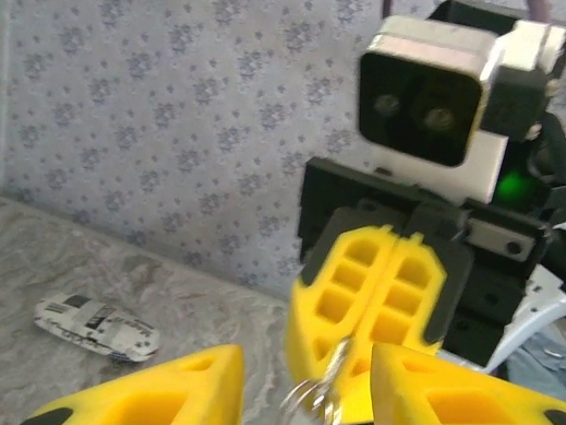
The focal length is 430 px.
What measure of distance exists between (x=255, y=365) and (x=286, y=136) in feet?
1.191

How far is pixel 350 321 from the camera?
13.5 centimetres

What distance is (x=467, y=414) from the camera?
0.232 feet

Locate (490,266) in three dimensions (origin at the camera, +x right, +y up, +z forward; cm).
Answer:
(8.5, -2.2, 17.2)

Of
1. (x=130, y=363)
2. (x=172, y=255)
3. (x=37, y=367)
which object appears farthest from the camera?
(x=172, y=255)

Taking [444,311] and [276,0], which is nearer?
[444,311]

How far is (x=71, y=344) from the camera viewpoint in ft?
1.835

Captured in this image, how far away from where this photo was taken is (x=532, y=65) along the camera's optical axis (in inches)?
5.03

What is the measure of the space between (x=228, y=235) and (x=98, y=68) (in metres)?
0.361

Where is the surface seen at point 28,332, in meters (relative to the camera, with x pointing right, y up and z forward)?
(-0.324, -0.153, 0.557)

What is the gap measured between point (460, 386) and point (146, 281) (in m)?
0.689

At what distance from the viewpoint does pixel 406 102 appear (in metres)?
0.144

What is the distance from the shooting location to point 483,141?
154 mm

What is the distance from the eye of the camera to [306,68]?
664mm

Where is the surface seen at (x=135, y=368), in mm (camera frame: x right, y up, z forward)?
(-190, -201, 560)

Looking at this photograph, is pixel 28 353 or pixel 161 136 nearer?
pixel 28 353

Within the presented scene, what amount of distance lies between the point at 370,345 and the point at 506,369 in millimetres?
814

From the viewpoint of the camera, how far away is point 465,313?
7.08 inches

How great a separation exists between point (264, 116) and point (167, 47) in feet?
0.615

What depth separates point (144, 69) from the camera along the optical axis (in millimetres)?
705

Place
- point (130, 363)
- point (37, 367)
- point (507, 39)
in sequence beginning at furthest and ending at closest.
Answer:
point (130, 363) > point (37, 367) > point (507, 39)

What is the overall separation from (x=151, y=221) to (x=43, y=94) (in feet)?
0.939

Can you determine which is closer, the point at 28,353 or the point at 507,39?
the point at 507,39
